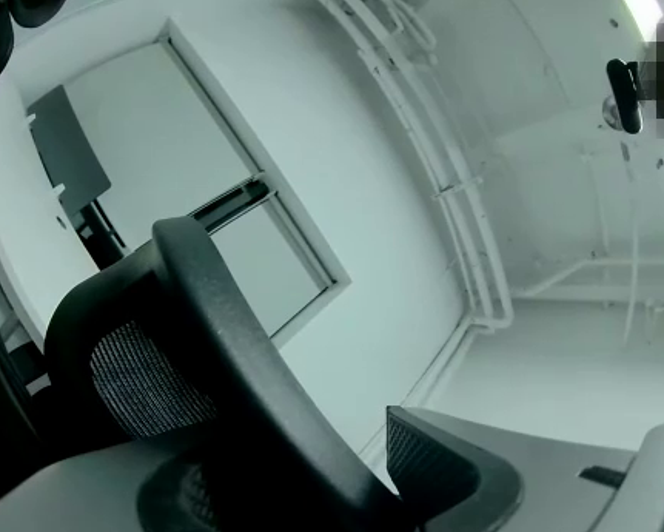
### distance camera the surface at (x=311, y=378)
Report lengths in metres. No need to be exact. Number only.
1.2

### Measure how far the surface at (x=470, y=114) and the surface at (x=436, y=151) are from each other. Report lengths in metres. No need to be exact. Number only.
0.6

### is the camera less than 0.79 meters away from the surface at (x=436, y=151)
no

### As seen in the photo, which lies farther from the camera: the surface at (x=470, y=114) or the surface at (x=355, y=262)?
surface at (x=470, y=114)

### Is the surface at (x=464, y=241) or is the surface at (x=258, y=293) the farther one from the camera?
surface at (x=464, y=241)

### What distance separates the surface at (x=288, y=347) from the camera? Report lengths in metres. No need to be exact. Number only.
1.2

